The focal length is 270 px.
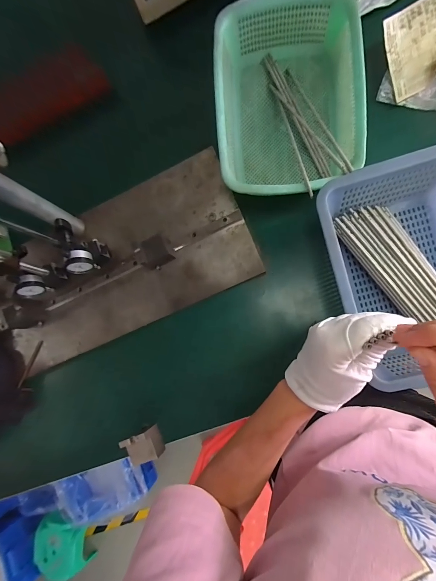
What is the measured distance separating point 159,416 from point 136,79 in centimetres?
73.4

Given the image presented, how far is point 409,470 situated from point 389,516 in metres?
0.121

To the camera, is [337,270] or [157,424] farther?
[157,424]

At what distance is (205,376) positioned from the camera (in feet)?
1.608

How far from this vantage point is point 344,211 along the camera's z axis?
43.6cm

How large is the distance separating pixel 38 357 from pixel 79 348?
0.253ft

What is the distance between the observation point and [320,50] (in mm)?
487

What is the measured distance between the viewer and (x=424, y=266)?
0.400m

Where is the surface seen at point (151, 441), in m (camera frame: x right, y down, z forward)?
(-0.112, 0.265, 0.454)

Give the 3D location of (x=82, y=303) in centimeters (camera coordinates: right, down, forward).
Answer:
(-24.6, 3.1, 52.4)

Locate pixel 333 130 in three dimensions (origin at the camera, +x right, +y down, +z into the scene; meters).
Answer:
(0.202, -0.268, 0.484)

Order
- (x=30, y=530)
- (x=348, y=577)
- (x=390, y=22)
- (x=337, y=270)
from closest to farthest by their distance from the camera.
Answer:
(x=348, y=577) < (x=337, y=270) < (x=390, y=22) < (x=30, y=530)

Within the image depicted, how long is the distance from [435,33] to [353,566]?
651mm

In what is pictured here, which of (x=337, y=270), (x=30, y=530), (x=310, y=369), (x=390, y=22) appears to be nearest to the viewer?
(x=310, y=369)

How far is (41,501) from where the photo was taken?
107.2cm

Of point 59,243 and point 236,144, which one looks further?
point 236,144

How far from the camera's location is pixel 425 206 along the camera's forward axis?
0.431m

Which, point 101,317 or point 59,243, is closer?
point 59,243

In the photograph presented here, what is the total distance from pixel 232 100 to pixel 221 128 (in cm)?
8.7

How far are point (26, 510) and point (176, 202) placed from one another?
1323 millimetres

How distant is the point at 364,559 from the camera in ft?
0.442

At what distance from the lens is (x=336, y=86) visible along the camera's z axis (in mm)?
480

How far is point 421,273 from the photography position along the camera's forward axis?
0.396m
